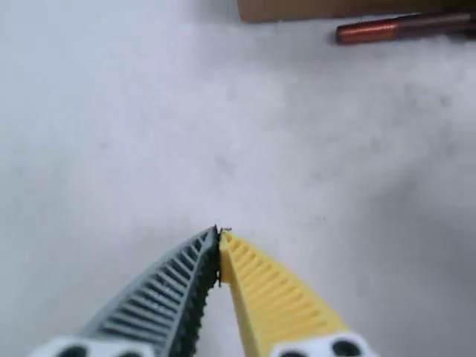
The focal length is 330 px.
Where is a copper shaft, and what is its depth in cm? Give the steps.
Location: (379, 30)
Edge pixels: (404, 16), (406, 39)
Apparent size = √((406 − 404)² + (39 − 16)²) = 23 px
Real size ≈ 1.4 cm
Distance from the camera = focal length × real size ÷ apparent size = 330 × 1.4 ÷ 23 = 20.1 cm
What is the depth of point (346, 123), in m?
0.21
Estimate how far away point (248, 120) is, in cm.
22.6
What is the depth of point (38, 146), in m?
0.25
